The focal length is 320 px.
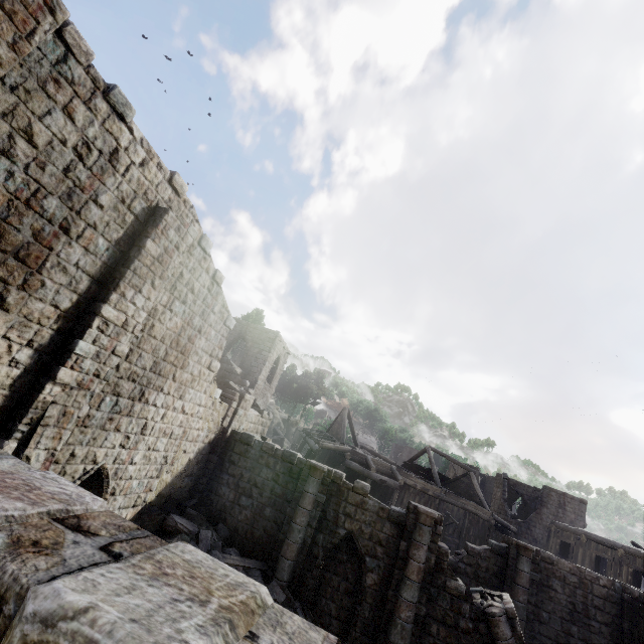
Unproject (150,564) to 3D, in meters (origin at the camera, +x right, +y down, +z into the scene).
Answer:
(-0.76, 1.07, 1.42)

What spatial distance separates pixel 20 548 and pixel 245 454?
14979 millimetres

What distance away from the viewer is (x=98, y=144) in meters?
7.01

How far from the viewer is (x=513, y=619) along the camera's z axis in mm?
11117

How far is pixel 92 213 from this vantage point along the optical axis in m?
7.28

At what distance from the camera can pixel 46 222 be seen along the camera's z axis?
6.50m

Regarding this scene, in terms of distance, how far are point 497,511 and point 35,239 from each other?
145 feet

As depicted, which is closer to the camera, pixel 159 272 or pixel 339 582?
pixel 159 272

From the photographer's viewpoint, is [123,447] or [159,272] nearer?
[159,272]

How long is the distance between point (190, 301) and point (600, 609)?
22.2 metres

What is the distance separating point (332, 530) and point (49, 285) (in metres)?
13.0

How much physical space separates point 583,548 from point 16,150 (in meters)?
32.7

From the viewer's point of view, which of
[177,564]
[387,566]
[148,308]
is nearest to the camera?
[177,564]

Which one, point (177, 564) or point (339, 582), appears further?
point (339, 582)

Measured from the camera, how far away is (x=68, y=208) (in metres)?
6.81

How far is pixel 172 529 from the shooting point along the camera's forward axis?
1173cm

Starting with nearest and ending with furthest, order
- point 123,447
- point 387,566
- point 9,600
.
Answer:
point 9,600
point 123,447
point 387,566

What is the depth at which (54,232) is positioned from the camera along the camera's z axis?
21.9ft

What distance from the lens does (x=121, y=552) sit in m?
1.51

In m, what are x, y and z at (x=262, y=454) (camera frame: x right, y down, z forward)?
(-2.78, 6.14, 14.95)

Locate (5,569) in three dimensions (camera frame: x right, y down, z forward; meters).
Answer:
(-1.14, 0.89, 1.16)

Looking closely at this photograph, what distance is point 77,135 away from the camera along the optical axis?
661cm

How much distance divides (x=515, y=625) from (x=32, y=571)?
15.7 m
